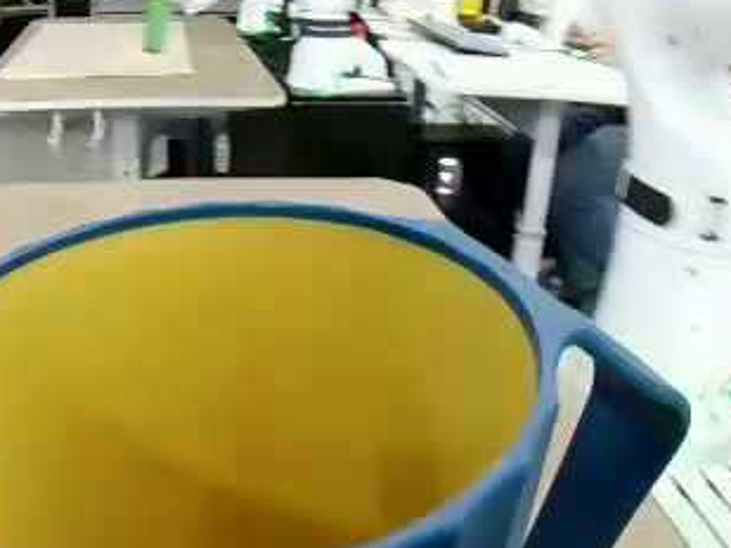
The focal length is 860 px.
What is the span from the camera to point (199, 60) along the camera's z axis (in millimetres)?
1853

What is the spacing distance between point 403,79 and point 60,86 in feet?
2.40

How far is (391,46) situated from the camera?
6.771ft

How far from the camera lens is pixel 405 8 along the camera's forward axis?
2.71 meters

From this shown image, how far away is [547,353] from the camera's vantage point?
93mm

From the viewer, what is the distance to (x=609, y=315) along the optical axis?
69.5 cm

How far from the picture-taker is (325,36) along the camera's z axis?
66.17 inches

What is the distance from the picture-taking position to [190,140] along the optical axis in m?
2.69

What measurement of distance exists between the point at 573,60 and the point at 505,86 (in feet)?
1.70

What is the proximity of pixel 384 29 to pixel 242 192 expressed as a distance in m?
1.72

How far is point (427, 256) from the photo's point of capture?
0.12 m

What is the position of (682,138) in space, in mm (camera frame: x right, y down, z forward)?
(239, -101, 609)

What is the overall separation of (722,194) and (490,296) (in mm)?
563

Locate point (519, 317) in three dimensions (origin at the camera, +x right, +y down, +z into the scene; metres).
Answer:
(0.019, 0.005, 0.103)

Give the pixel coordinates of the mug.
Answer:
(237, 525)
